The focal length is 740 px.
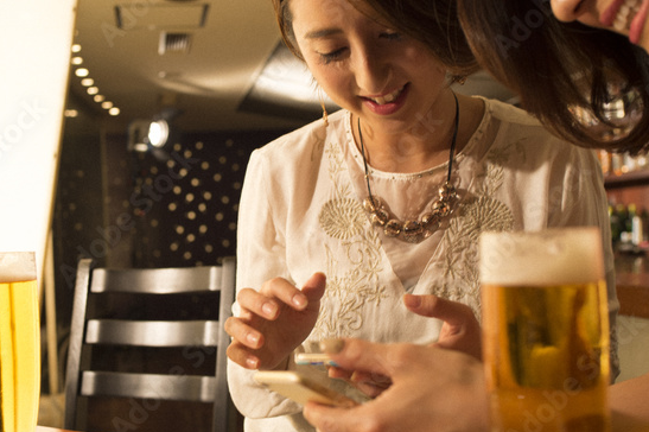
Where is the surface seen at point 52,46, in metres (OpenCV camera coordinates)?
(-1.28, -0.80, 3.35)

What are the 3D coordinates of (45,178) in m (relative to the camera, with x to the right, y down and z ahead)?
(-1.28, -0.17, 3.26)

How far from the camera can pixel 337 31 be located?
1539 millimetres

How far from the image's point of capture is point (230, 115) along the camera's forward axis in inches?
461

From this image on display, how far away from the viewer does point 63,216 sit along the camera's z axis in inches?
379

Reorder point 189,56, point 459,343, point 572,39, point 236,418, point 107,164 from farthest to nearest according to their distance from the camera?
1. point 107,164
2. point 189,56
3. point 236,418
4. point 572,39
5. point 459,343

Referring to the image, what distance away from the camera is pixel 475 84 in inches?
392

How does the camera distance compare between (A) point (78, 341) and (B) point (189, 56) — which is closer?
(A) point (78, 341)

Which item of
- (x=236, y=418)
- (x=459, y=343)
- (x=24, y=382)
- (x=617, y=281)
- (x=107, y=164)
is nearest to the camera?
(x=24, y=382)

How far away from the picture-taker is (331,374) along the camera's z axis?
36.0 inches

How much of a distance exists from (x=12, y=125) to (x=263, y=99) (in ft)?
26.5

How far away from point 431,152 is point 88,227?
989 centimetres

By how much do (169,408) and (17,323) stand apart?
15.4 feet

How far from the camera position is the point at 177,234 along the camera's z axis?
498 inches

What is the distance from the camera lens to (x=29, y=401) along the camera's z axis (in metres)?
0.88

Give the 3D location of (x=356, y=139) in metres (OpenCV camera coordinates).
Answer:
(0.08, -0.19, 1.86)

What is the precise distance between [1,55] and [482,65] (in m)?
1.97

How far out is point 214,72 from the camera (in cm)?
906

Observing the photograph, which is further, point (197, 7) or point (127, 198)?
point (127, 198)

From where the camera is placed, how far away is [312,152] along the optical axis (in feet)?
6.23

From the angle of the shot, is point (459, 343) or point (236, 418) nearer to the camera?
point (459, 343)

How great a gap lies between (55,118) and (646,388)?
2.94 m

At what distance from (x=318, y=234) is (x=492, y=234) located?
3.96 feet
